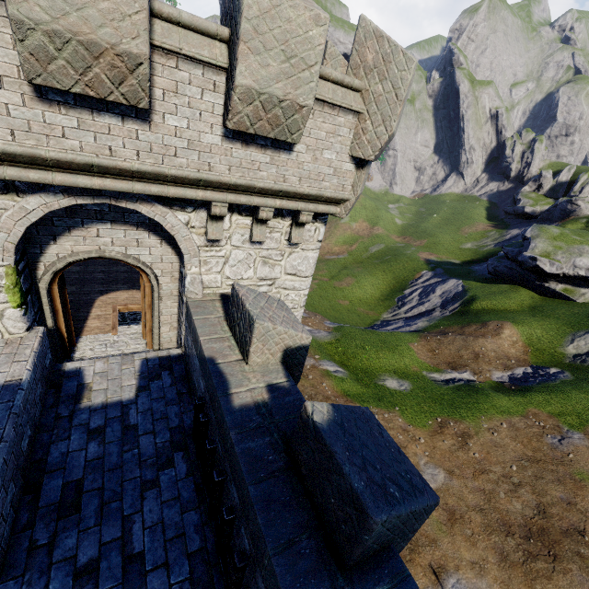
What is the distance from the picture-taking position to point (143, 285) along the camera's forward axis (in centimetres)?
751

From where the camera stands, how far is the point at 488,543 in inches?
569

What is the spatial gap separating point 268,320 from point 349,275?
158 ft

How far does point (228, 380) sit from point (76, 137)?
4.26 meters

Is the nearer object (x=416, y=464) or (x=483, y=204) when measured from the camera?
(x=416, y=464)

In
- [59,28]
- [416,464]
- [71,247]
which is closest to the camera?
[59,28]

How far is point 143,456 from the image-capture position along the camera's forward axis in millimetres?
5141

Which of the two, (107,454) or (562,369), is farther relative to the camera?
(562,369)

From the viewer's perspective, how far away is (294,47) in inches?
175

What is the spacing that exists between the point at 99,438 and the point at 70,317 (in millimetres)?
3386

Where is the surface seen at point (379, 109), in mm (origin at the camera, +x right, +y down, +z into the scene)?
(1680, -3660, 5812)

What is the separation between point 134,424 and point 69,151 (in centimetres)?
477

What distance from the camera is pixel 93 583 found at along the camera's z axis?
146 inches

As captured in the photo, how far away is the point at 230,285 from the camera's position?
7.24 metres

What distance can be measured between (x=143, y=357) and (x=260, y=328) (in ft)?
13.1

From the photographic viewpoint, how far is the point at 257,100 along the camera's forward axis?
4637mm

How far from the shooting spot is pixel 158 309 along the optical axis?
24.3 ft

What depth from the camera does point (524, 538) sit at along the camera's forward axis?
14430 mm

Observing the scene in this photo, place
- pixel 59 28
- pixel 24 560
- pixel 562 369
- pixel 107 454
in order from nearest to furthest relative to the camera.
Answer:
1. pixel 59 28
2. pixel 24 560
3. pixel 107 454
4. pixel 562 369

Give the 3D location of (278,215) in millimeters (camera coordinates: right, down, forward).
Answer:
(-375, -1832, 6855)

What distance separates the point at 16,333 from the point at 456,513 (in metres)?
20.1

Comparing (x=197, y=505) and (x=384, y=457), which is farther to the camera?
(x=197, y=505)

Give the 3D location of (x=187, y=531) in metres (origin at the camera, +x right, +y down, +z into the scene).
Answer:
(-1.58, 3.49, 4.34)
